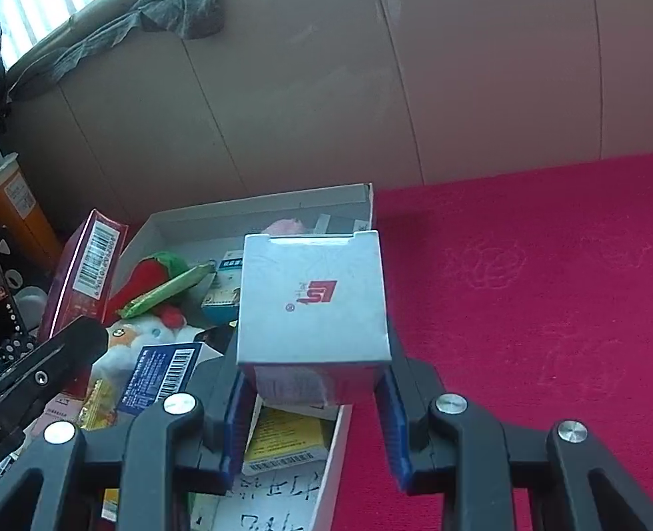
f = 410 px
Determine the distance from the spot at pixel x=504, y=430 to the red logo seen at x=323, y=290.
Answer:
1.9 inches.
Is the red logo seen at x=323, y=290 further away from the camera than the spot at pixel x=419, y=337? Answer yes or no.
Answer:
No.
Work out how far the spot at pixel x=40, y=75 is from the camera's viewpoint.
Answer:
15.2 inches.
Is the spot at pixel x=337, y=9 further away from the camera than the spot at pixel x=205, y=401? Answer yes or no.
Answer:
Yes.
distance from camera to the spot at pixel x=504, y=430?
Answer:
2.8 inches.
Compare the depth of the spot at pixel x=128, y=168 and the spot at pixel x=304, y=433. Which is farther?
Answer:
The spot at pixel x=128, y=168.
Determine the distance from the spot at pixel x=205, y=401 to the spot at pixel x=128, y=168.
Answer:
18.5 inches.
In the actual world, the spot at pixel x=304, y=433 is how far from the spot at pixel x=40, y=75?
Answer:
19.9 inches.
